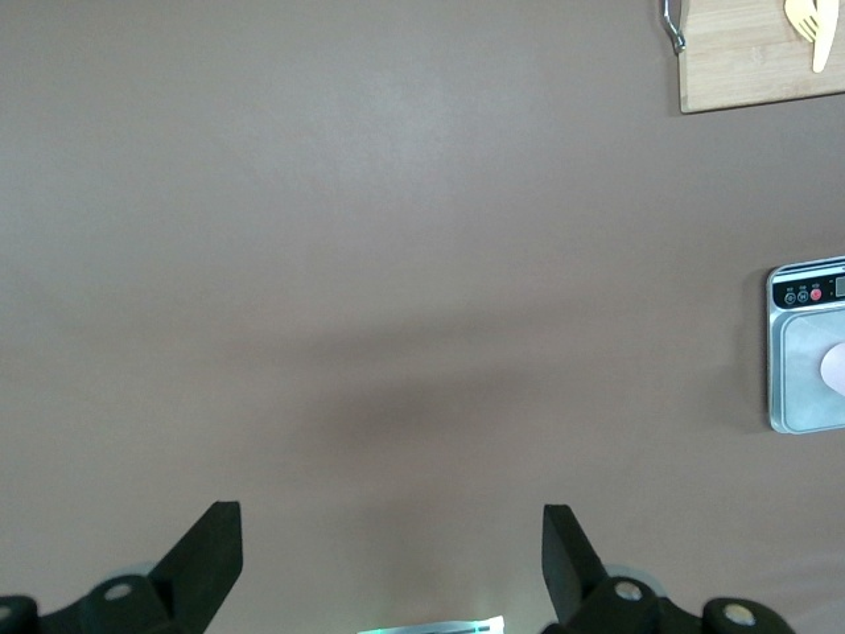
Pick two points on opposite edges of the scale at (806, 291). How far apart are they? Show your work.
Real size ≈ 19.6 cm
Opposite edges: (806, 263), (806, 432)
Size in the image = 432 - 263 = 169 px
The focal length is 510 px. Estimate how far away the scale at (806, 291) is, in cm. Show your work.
Distance from the camera = focal length * real size / size in the image = 510 * 19.6 / 169 = 59.1 cm
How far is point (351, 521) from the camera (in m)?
0.63
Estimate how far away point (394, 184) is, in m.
0.55
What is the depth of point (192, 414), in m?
0.60
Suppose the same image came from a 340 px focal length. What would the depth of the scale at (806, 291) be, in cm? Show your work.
Distance from the camera = focal length * real size / size in the image = 340 * 19.6 / 169 = 39.4 cm
